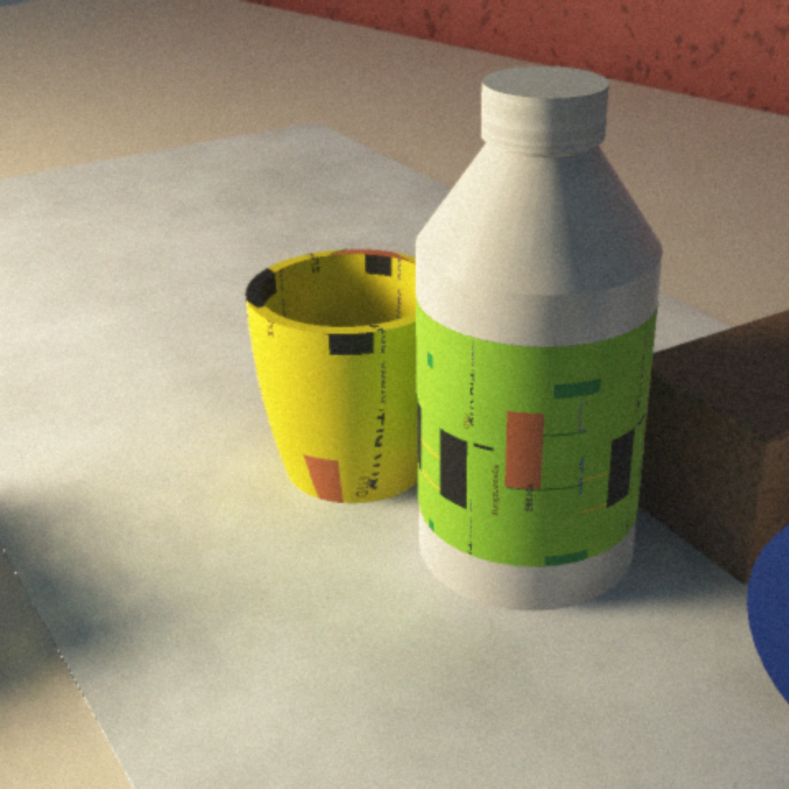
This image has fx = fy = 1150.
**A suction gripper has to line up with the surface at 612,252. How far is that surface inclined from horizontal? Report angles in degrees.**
56

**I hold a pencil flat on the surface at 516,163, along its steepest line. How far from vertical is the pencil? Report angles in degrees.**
34

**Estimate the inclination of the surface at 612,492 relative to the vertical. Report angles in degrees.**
0

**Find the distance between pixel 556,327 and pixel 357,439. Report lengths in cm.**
9.1

